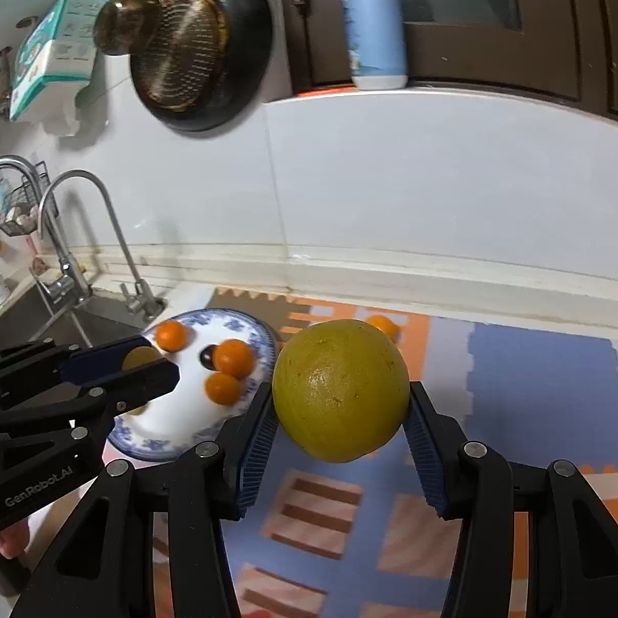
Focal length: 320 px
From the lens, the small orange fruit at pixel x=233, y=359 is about 11.2 in away.
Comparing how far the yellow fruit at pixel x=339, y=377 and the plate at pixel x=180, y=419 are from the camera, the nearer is the yellow fruit.
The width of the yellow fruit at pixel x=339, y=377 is 1.7 in.
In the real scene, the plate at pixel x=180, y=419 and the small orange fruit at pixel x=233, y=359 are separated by 3.2 in, point to point.
